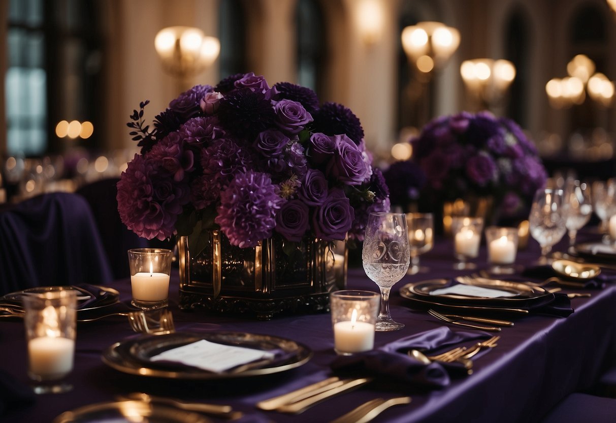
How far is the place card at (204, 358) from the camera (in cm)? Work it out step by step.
Endpoints: (150, 359), (274, 352)
Real span ≈ 18.7 cm
Apparent span = √((274 - 150)² + (359 - 352)²) = 124 px
Focal length ≈ 760 px
Depth = focal length × real span / apparent span = 760 × 18.7 / 124 = 114.6 cm
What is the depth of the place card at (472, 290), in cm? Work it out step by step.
Endpoints: (432, 290), (514, 295)
Real span ≈ 18.6 cm
Apparent span = √((514 - 432)² + (295 - 290)²) = 82 px
Depth = focal length × real span / apparent span = 760 × 18.6 / 82 = 172.4 cm
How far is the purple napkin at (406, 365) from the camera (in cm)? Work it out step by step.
Endpoints: (340, 373), (478, 331)
Real span ≈ 21.1 cm
Apparent span = √((478 - 340)² + (373 - 331)²) = 144 px
Depth = focal length × real span / apparent span = 760 × 21.1 / 144 = 111.4 cm
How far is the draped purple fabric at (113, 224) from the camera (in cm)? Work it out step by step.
Endpoints: (87, 183), (128, 277)
Real span ≈ 36.5 cm
Apparent span = √((128 - 87)² + (277 - 183)²) = 103 px
Depth = focal length × real span / apparent span = 760 × 36.5 / 103 = 269.3 cm
